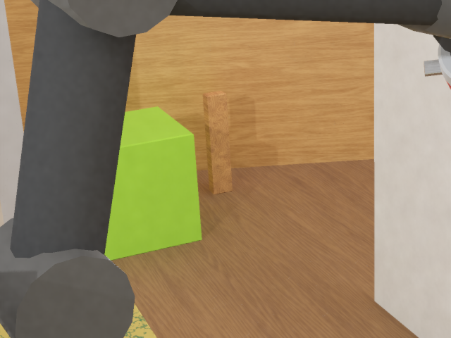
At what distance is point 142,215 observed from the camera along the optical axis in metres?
2.930

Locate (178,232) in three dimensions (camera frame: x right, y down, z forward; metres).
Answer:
(-0.160, 0.218, 3.002)

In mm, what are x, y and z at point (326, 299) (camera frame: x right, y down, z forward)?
(301, 389, 2607)

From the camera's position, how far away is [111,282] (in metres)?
0.716

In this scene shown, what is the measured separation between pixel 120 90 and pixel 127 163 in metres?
2.168

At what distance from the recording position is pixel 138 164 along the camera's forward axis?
2868 mm

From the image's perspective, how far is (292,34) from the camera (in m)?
3.508

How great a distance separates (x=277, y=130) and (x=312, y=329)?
52.90 inches

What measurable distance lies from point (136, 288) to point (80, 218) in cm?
207.5

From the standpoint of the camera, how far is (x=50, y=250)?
27.73 inches

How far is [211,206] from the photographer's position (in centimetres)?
332.5

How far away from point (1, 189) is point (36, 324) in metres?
2.118

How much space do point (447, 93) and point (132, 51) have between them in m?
1.462

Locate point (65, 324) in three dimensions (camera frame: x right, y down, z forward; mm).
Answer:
(-129, 125, 705)

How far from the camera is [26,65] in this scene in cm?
352.6

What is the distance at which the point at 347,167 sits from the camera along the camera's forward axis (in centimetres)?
363.0

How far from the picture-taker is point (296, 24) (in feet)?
11.466

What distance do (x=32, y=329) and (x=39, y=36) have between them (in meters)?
0.231
